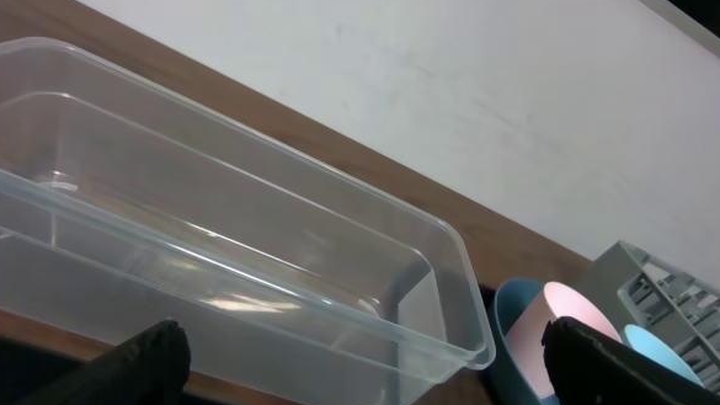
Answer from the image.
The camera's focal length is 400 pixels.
Measured in 3D, the distance from the point at <523, 318> to the point at <590, 219> is 42.8 centimeters.
Straight-line distance, the point at <520, 203> to the point at <404, 136>: 23.2 centimeters.
The z-distance from the camera to the point at <520, 203> is 66.6 centimeters.
In the depth comparison of the point at <550, 315> and the point at <590, 219>, the closer one is the point at <550, 315>.
The point at <523, 318> is at a depth of 34.0 centimeters.
The distance between the lens and the point at <32, 324> is 21.4 centimeters.
From where the picture was taken, the point at <404, 136> is about 60.9 centimeters away.
